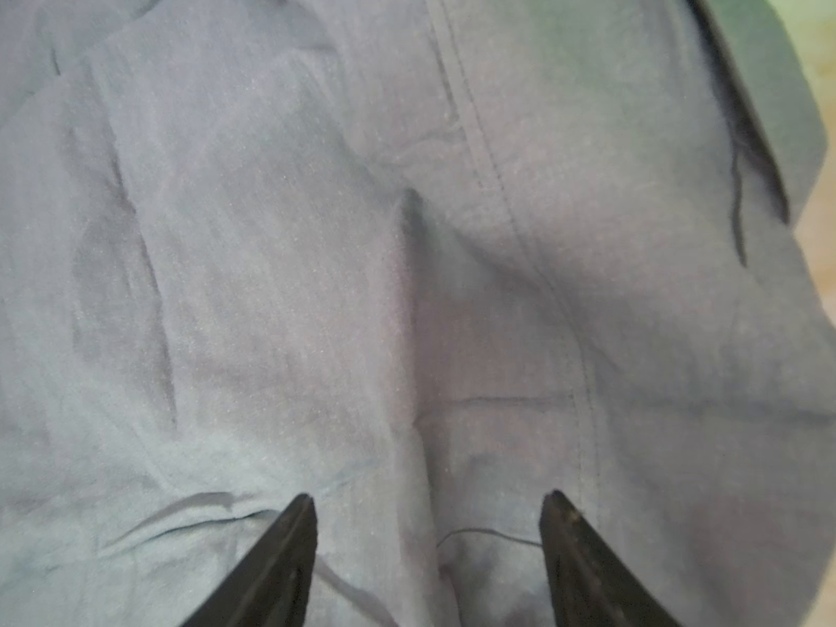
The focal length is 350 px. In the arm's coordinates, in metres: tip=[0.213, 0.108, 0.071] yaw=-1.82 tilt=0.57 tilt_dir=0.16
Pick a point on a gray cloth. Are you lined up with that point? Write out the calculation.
Gray cloth: at (345, 334)
Going straight down, the gripper lands at: (450, 455)
Gap right in the image ≈ -0.041 m
Gap up in the image ≈ 0.045 m
Image right, in the arm's axes = (cos(yaw), sin(yaw)) = (cos(-1.82), sin(-1.82)) = (-0.247, -0.969)
Image up, in the arm's axes = (-sin(yaw), cos(yaw)) = (0.969, -0.247)
Move = gap right · image right + gap up · image up = -0.041 · (-0.247, -0.969) + 0.045 · (0.969, -0.247) = (0.054, 0.029) m
New position = tip + move = (0.213, 0.108) + (0.054, 0.029) = (0.267, 0.137) m
Length of the move = √(0.054² + 0.029²) = 0.061 m
Lined up (within 0.02 m)? 0.061 ≥ 0.02, so no
